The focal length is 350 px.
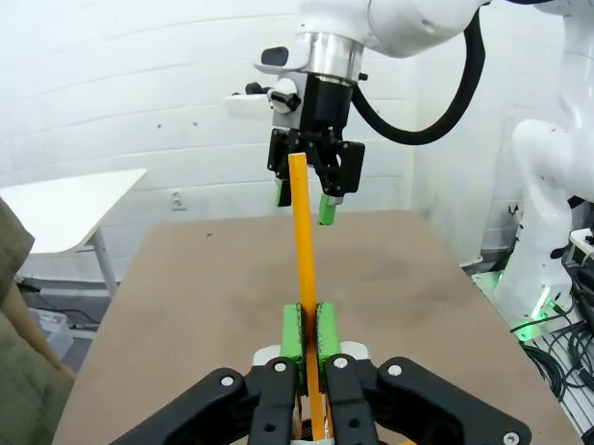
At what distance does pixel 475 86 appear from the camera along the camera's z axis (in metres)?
0.333

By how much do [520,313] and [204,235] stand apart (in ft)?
2.242

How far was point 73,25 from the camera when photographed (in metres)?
1.244

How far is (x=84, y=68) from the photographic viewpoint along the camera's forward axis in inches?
53.52

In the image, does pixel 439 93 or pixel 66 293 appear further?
pixel 66 293

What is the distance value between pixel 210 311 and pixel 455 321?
0.356 meters

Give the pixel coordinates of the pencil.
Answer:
(304, 235)

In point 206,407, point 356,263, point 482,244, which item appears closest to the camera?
point 206,407

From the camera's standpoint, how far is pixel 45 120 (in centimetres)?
144.6

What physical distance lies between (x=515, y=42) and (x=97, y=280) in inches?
109.61

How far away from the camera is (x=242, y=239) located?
0.678 meters

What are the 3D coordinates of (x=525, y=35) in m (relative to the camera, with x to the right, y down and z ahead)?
(1.204, -0.999, 1.363)

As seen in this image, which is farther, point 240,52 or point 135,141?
point 135,141

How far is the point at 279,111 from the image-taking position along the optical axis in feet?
1.229

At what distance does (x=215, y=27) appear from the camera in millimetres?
1354

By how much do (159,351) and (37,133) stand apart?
5.725 ft

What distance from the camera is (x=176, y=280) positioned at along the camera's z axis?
0.555 metres

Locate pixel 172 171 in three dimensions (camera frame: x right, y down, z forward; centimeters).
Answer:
(-61.7, -25.5, 164.3)
